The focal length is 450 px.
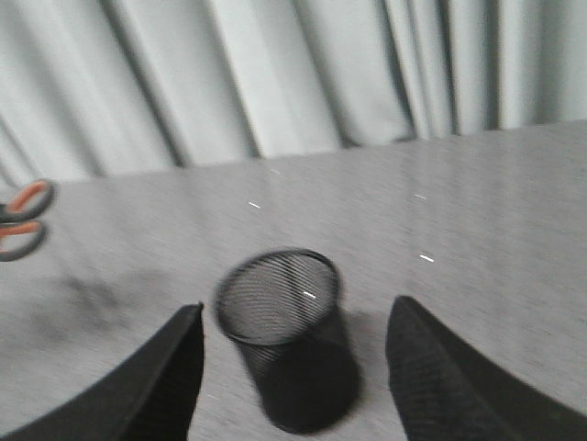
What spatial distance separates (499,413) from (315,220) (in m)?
0.48

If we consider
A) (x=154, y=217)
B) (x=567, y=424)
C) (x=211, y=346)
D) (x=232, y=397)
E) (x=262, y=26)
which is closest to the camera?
(x=567, y=424)

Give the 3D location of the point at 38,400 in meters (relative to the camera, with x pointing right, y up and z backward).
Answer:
(-0.227, -0.166, -0.397)

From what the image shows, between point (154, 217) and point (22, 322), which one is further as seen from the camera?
point (154, 217)

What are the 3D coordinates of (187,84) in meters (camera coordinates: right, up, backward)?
(-0.162, 0.186, -0.668)

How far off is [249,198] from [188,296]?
18.8cm

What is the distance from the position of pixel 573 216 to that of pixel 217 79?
1.630 ft

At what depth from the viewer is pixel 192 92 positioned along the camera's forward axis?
0.67 metres

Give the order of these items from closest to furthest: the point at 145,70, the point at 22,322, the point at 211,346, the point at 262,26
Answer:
the point at 211,346
the point at 22,322
the point at 262,26
the point at 145,70

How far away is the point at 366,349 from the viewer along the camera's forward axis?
36.6 centimetres

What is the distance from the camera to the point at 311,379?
0.30m

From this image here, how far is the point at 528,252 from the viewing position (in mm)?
418

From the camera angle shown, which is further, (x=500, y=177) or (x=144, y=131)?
(x=144, y=131)

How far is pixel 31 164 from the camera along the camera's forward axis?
0.81 m

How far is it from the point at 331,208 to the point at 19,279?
0.40 m

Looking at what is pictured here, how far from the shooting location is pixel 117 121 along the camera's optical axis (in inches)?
28.04

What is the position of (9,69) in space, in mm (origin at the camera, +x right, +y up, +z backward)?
(-442, 217, -696)

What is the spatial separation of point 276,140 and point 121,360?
0.40 m

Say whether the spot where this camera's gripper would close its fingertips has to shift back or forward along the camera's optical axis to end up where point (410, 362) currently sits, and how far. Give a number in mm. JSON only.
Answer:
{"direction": "back", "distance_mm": 21}

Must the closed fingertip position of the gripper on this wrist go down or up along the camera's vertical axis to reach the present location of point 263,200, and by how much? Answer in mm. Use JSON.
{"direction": "up", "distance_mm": 45}

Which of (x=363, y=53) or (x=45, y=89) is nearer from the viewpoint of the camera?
(x=363, y=53)

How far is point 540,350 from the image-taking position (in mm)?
330

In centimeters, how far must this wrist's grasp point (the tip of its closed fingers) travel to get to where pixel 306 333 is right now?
16.1

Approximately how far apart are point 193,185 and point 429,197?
35.6 cm

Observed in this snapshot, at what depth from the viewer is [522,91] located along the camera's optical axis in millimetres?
624

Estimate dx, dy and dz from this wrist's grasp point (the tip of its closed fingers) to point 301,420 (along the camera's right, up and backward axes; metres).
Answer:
(0.002, -0.115, -0.200)

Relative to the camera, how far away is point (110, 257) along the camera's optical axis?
1.866 ft
